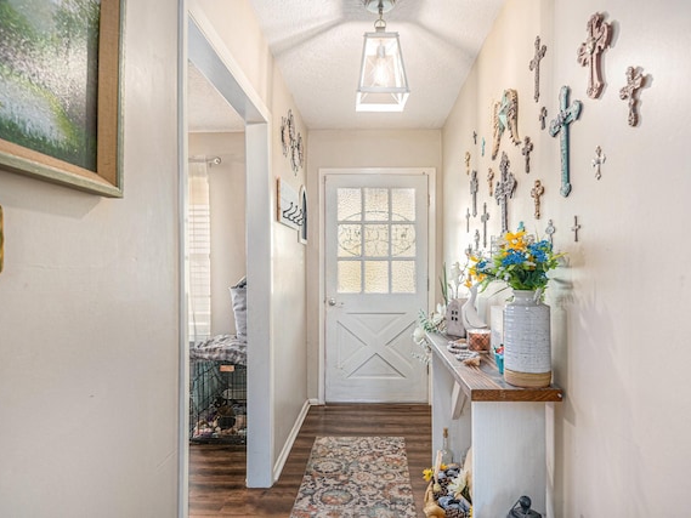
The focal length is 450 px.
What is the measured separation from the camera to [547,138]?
1.52 m

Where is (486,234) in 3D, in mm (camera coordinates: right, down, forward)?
(751, -129, 2350)

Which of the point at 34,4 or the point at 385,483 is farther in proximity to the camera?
the point at 385,483

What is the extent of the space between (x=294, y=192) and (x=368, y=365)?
171 centimetres

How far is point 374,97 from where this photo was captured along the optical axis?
9.48 ft

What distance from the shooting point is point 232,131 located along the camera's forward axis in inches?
154

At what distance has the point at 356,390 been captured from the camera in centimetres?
397

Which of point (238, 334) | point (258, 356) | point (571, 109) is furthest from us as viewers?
point (238, 334)

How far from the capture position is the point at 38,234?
75 cm

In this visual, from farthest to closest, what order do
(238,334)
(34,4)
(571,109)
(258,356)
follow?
(238,334)
(258,356)
(571,109)
(34,4)

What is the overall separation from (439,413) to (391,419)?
4.03 ft

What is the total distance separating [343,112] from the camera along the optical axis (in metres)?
3.54

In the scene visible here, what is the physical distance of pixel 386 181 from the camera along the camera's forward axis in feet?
13.0

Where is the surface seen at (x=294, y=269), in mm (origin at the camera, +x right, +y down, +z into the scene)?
(-378, 82, 3345)

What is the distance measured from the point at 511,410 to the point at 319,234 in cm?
273

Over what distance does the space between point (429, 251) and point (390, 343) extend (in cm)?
89

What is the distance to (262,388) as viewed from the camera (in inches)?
96.7

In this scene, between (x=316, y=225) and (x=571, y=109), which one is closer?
(x=571, y=109)

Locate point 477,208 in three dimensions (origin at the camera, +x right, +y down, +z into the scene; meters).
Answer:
(0.76, -0.29, 2.55)

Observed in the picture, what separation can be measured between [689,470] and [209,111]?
3.53m

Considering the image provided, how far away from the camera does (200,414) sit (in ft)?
10.9

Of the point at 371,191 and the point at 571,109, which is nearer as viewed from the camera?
the point at 571,109

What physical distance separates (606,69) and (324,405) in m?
3.40
